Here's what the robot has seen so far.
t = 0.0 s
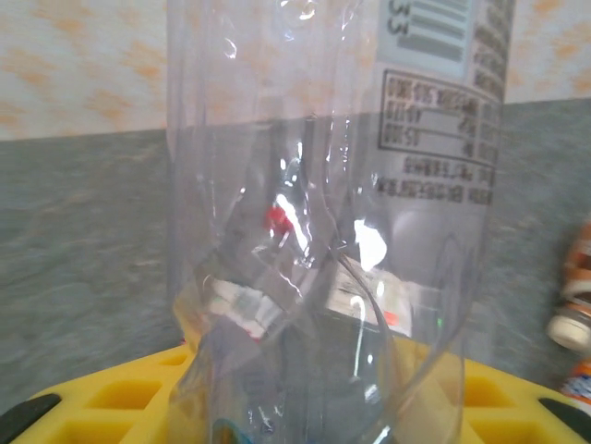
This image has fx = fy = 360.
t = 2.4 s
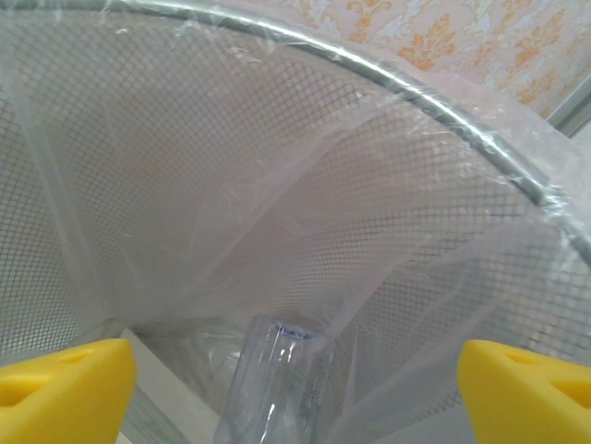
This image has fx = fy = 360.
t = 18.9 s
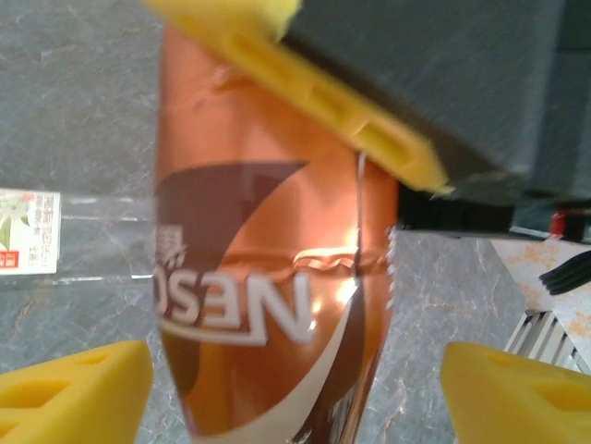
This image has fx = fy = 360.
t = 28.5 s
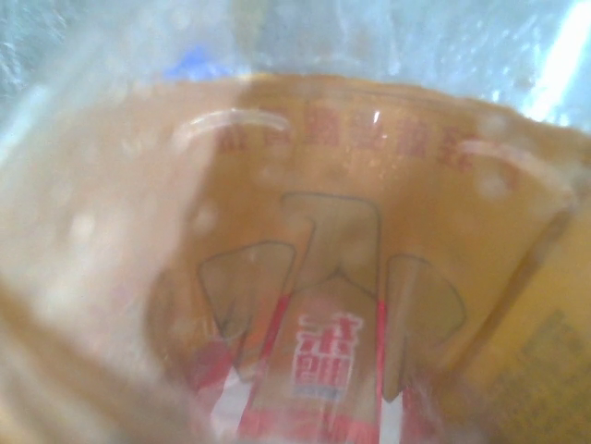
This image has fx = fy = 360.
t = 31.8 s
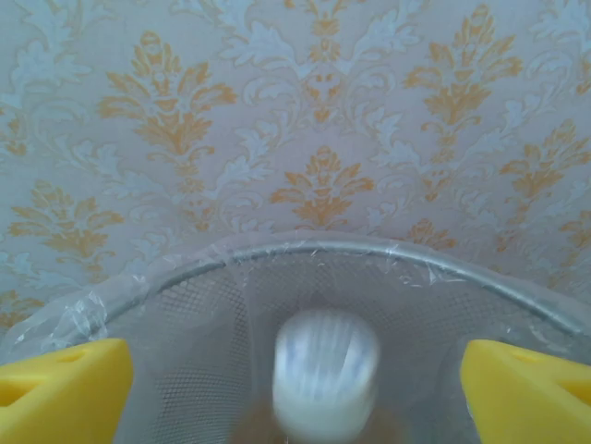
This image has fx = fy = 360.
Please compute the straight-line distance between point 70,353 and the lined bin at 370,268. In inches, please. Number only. 5.3
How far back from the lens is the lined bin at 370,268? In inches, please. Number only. 7.1
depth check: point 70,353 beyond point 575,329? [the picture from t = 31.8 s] no
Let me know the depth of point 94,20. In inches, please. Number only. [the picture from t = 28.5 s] 6.1
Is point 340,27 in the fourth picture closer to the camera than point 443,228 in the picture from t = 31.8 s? yes
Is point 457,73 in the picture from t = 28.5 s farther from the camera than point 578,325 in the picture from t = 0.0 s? no
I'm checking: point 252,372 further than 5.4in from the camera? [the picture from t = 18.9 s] no
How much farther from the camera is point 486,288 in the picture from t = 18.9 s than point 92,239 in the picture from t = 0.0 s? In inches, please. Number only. 4.5
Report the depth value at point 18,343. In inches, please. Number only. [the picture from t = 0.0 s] 14.3
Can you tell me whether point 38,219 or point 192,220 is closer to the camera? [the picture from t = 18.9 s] point 192,220
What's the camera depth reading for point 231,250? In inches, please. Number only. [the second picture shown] 8.7
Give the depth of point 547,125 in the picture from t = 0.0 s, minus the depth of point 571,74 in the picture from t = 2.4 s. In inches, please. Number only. 5.0
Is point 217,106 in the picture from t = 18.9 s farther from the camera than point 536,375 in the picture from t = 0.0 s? no
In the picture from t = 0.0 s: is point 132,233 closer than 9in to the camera no
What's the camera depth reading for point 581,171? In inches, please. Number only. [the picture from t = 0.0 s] 19.5
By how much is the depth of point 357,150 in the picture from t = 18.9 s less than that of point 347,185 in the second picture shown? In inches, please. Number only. 3.6
